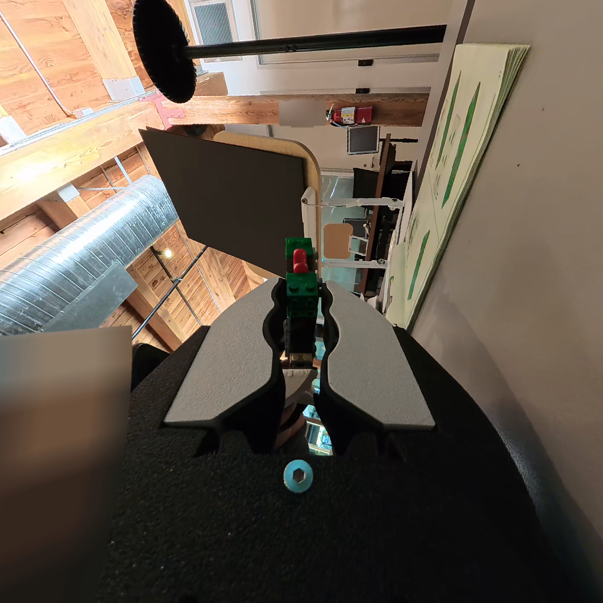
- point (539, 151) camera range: 84 mm
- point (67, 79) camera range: 2169 mm
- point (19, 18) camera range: 1848 mm
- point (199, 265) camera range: 4162 mm
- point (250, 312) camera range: 101 mm
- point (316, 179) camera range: 403 mm
